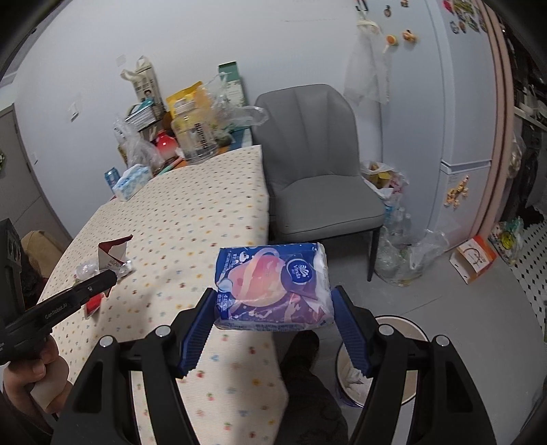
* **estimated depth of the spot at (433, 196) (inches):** 30
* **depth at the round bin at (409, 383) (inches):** 14
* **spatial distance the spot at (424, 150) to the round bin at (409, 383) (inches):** 36
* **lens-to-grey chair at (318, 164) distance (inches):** 39
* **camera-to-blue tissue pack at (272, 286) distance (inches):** 5
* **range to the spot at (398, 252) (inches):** 34
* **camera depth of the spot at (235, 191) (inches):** 16
